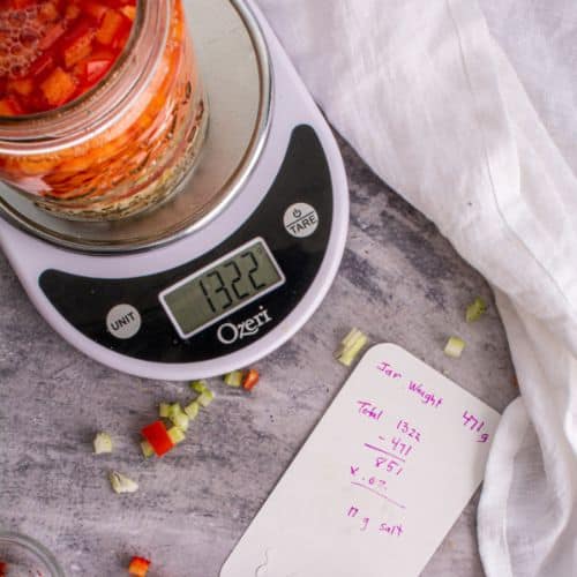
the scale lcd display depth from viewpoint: 0.49 m
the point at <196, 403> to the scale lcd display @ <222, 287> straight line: 0.05 m
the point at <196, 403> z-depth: 0.51 m
